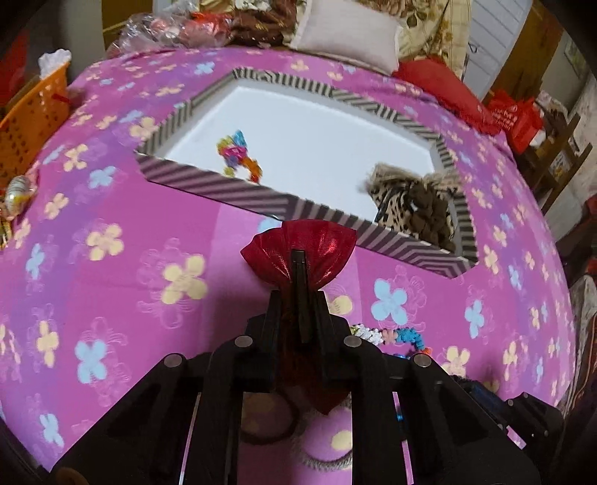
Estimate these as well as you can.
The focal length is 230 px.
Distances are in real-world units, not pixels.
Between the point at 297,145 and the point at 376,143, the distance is 11.5 cm.
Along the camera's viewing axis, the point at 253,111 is 26.1 cm out.
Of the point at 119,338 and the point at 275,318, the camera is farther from the point at 119,338.
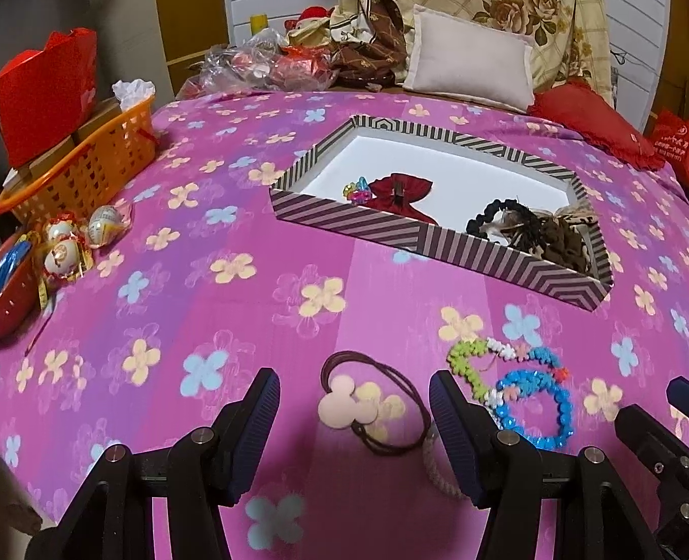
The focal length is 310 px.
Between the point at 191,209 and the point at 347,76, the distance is 70.8 cm.
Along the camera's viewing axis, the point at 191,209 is 33.7 cm out.
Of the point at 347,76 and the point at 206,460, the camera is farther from the point at 347,76.
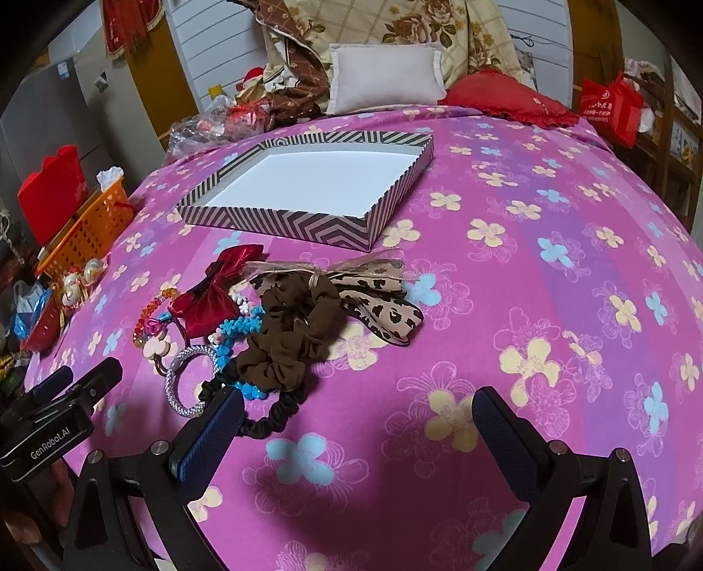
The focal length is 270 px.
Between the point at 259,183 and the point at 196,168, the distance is 42.1 cm.
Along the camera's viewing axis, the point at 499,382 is 14.4 cm out.
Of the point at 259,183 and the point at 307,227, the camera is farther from the point at 259,183.
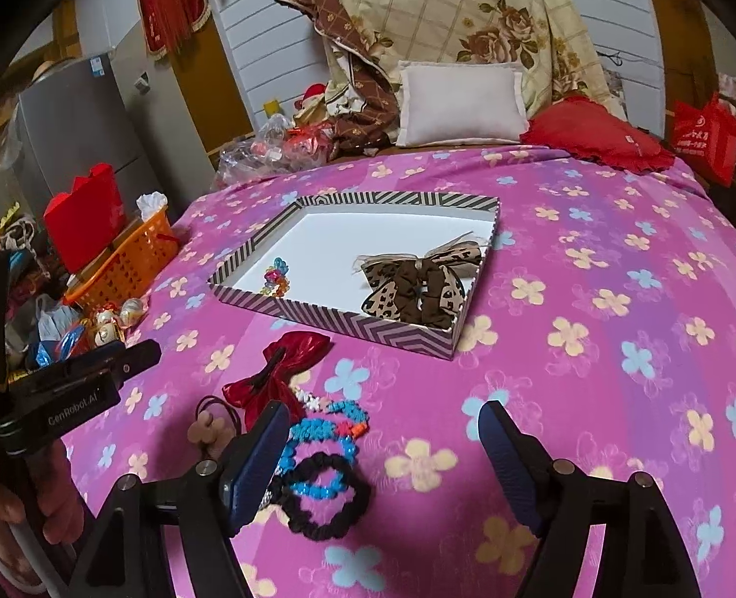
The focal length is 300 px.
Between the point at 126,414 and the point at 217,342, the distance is 17.0 cm.
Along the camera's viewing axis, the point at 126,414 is 28.0 cm out.
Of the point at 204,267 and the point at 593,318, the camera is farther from the point at 204,267.
